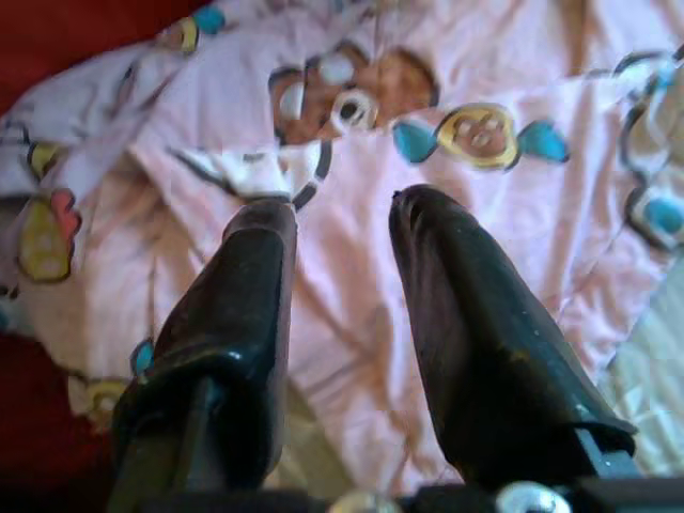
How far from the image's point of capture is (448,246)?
0.071 m

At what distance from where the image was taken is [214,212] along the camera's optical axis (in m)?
0.308

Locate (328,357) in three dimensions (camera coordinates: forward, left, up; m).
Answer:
(0.295, 0.006, -0.073)

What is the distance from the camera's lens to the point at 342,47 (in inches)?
19.61

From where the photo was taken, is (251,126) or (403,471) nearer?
(403,471)

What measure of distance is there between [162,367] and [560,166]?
0.355 m

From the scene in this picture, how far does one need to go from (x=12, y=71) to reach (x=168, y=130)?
0.544ft

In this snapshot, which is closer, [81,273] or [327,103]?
[81,273]

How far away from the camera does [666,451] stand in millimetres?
265

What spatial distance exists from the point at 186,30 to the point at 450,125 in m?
0.296

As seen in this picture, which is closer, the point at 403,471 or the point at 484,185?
the point at 403,471

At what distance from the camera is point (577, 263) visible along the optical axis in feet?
1.020

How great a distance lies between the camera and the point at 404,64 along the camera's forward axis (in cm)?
44.7

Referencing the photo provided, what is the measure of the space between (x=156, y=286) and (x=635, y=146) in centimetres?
38.8

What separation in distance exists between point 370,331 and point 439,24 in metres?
0.376

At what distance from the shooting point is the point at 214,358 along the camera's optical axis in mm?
65

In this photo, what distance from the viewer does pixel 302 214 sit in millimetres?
318

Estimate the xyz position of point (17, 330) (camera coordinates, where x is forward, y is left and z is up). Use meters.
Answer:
(0.391, 0.295, -0.072)

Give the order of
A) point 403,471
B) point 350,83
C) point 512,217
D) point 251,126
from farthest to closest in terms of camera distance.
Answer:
point 350,83
point 251,126
point 512,217
point 403,471

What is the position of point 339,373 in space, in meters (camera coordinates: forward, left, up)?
(0.295, -0.001, -0.084)

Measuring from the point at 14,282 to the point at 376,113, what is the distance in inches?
14.68

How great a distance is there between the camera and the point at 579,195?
32.8 centimetres

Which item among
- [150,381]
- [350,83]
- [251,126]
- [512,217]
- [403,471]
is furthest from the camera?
[350,83]
